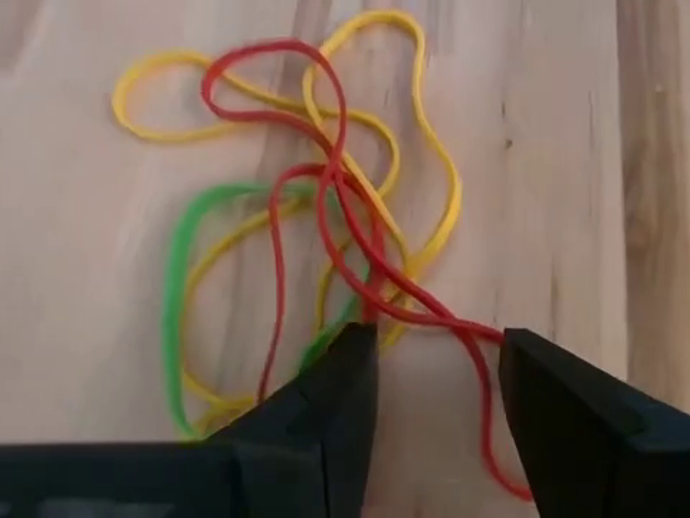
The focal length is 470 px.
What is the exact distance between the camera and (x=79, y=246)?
0.127m

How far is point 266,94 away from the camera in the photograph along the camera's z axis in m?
0.134

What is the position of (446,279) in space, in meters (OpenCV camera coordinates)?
(0.025, 0.005, 0.111)

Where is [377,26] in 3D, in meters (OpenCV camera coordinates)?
(0.010, -0.070, 0.140)

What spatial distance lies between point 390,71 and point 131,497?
12.4cm

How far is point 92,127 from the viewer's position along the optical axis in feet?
0.459

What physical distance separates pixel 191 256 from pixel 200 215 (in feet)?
0.037

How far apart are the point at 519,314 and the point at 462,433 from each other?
0.099ft

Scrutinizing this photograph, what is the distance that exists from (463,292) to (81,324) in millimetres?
93

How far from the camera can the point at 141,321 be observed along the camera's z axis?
11.8 cm

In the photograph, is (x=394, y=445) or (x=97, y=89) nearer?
(x=394, y=445)

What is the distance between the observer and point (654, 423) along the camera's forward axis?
0.185ft

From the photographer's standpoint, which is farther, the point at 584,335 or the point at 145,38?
the point at 145,38

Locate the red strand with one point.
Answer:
(426, 311)

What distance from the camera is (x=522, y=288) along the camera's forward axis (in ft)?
0.354

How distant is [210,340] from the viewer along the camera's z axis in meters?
0.114

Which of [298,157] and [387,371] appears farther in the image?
[298,157]

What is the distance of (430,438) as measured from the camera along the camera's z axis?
100 mm
